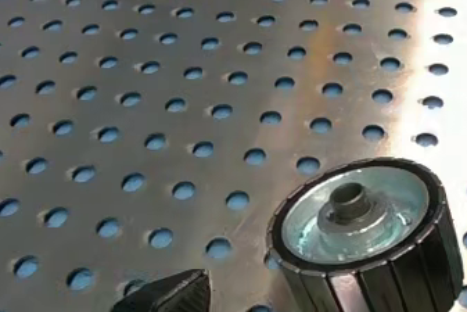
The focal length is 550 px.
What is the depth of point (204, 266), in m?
0.133
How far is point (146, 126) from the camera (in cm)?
16.6
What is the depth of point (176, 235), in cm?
14.0
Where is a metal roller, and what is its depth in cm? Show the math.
Position in the image: (360, 240)
Edge pixels: (294, 293), (449, 216)
Size in the image = sqrt((449 - 294)^2 + (293 - 216)^2) = 173 px
Physical size ≈ 3.3 cm
Depth = focal length * physical size / size in the image = 550 * 3.3 / 173 = 10.5 cm
